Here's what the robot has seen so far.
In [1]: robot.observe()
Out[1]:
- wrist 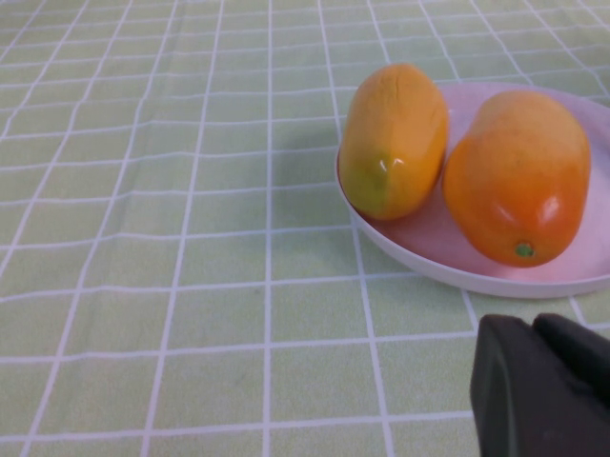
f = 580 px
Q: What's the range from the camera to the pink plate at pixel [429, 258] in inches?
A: 11.8
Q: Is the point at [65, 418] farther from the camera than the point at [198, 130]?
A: no
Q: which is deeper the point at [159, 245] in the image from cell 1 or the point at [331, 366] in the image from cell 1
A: point at [159, 245] in the image from cell 1
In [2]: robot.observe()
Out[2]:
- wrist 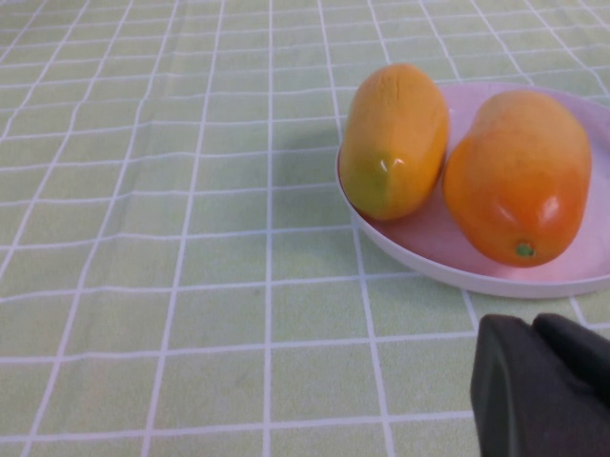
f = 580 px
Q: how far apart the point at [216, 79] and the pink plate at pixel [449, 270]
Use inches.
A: 10.9
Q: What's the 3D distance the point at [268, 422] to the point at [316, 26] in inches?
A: 15.8
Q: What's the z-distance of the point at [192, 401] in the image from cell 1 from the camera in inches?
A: 9.8
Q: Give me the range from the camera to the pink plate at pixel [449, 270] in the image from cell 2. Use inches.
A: 10.7
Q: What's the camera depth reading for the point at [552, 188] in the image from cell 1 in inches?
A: 9.7
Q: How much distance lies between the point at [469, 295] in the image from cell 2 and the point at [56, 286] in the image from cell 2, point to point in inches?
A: 8.3
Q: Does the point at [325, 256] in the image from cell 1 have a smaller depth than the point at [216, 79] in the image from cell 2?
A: yes
